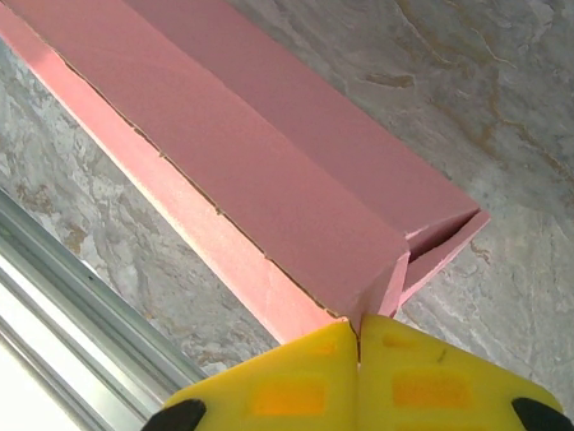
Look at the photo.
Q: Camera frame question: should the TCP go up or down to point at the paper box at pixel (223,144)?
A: up
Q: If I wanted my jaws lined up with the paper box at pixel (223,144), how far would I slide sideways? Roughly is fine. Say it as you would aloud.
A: left three centimetres
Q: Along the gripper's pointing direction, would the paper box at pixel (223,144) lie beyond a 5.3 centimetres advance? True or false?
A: false
